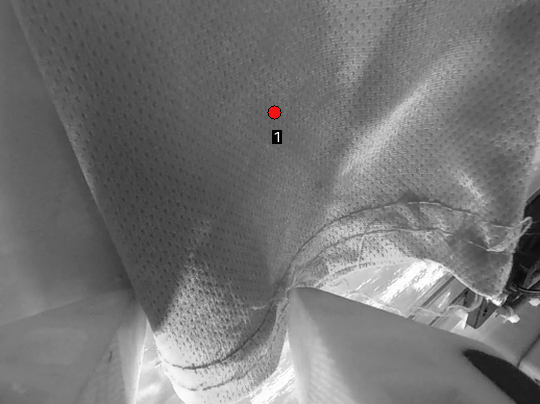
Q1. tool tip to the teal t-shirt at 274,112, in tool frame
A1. 0.5 inches to the right, 1.5 inches up and 0.5 inches forward to get there.

